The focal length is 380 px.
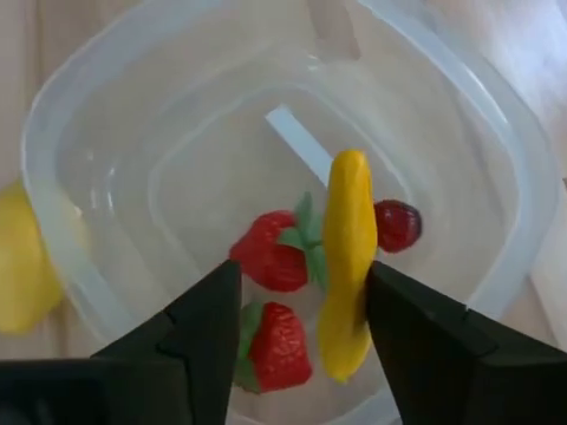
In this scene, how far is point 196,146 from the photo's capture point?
7.01 inches

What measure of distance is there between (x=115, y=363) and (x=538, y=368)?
49 mm

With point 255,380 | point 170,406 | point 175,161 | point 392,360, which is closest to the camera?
point 170,406

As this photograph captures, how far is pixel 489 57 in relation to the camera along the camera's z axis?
8.51 inches

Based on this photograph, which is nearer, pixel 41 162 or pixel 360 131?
pixel 41 162

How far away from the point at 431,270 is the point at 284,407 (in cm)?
8.8

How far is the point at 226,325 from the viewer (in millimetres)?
84

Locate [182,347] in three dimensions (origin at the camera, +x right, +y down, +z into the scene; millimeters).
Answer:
(-16, 21, 61)

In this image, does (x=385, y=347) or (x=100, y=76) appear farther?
(x=100, y=76)

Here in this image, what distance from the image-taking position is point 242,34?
190 mm

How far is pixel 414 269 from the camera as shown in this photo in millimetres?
177

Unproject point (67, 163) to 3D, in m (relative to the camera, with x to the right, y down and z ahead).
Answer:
(-0.078, -0.018, 0.137)

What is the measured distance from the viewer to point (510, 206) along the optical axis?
191 millimetres

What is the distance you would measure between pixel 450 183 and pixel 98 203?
16.2cm

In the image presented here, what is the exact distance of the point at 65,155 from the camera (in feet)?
0.441

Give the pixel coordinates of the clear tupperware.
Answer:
(526, 177)

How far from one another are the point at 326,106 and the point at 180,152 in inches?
2.95

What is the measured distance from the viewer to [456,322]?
70 mm
